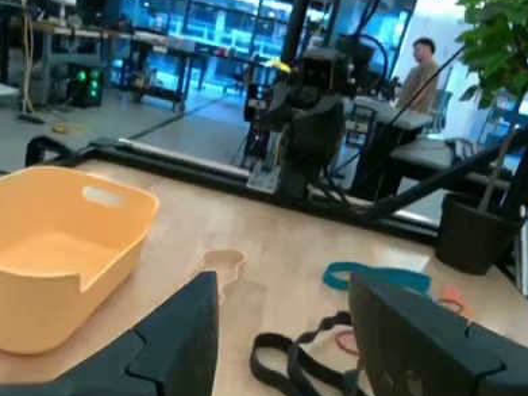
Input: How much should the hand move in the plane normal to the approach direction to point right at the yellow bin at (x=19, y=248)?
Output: Left: 0.235 m, down: 0.133 m
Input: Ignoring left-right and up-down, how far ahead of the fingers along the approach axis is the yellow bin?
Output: ~0.301 m
